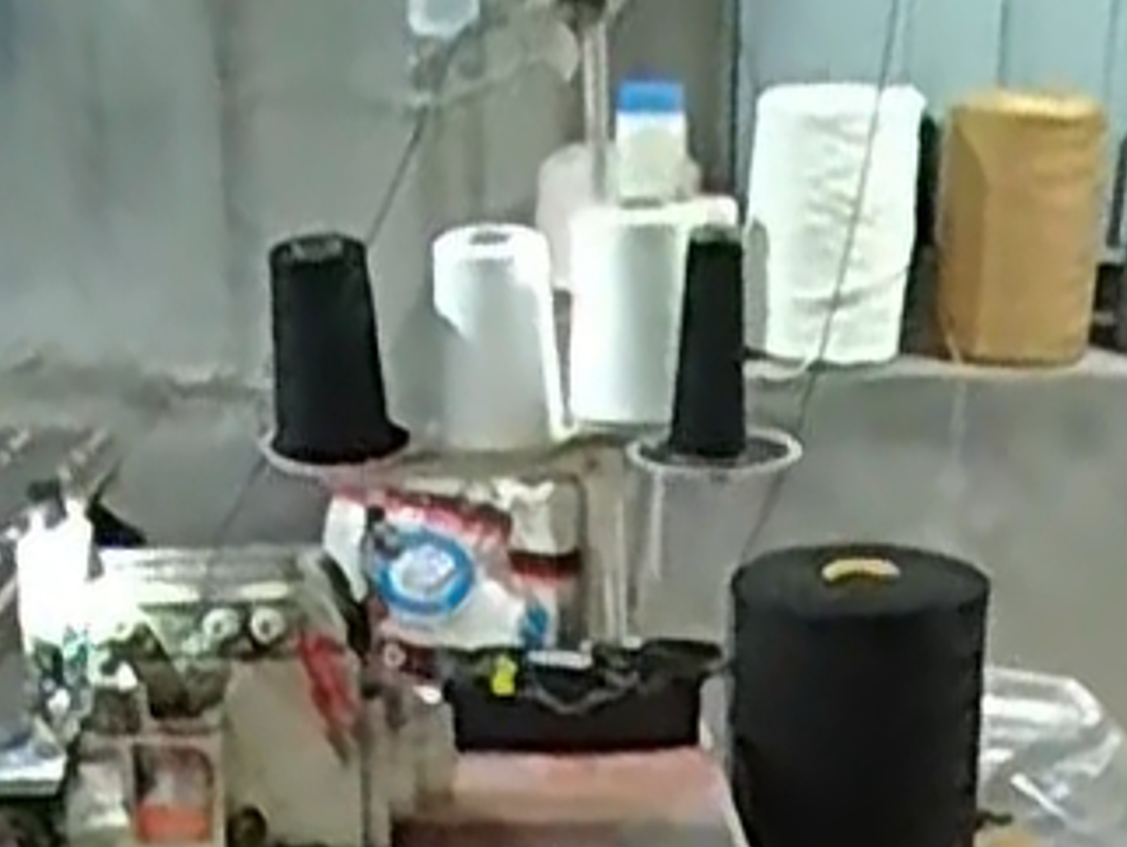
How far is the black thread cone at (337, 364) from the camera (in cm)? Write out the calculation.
Edge pixels: (336, 232), (340, 467)
Actual span ≈ 18.7 cm
Span in the image = sqrt((340 - 336)^2 + (467 - 232)^2) = 235 px
Focal length ≈ 2270 px
Distance from the camera = focal length * actual span / span in the image = 2270 * 18.7 / 235 = 180.6 cm
